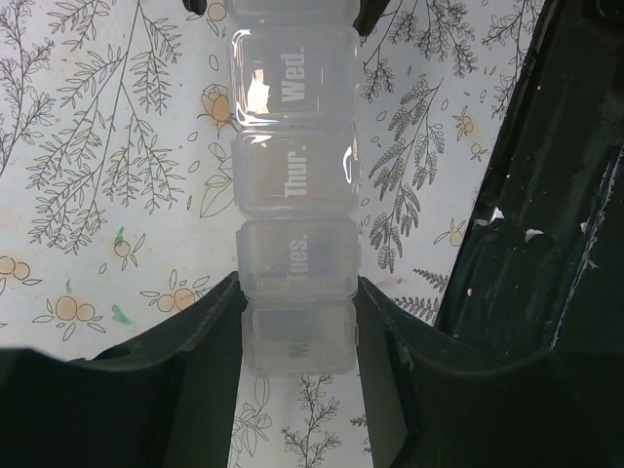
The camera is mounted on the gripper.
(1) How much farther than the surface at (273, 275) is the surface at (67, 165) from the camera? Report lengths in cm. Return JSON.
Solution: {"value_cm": 6.5}
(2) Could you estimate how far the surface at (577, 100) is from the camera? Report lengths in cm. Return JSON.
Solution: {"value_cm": 22.2}
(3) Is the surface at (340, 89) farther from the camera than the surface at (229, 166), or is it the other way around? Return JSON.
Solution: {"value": "surface at (229, 166)"}
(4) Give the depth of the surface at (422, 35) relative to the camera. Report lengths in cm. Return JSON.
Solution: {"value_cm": 20.7}
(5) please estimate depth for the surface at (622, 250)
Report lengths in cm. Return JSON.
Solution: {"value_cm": 23.0}
